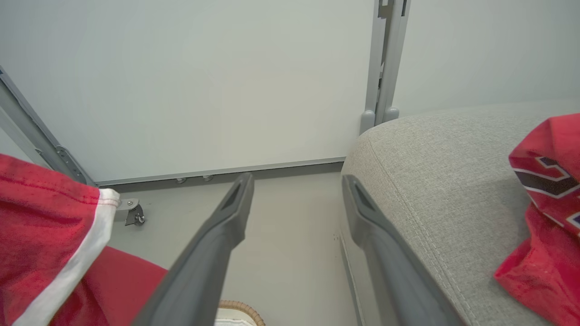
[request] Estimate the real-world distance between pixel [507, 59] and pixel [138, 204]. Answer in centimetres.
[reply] Approx. 115.2cm
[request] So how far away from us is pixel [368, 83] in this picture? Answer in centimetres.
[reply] Approx. 60.9cm
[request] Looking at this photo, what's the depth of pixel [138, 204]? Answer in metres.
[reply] Approx. 0.713m
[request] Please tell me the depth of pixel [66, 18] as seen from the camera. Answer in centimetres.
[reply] Approx. 47.8cm
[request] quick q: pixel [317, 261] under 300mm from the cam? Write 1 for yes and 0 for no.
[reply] 0
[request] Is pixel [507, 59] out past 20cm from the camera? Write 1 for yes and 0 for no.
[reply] 1
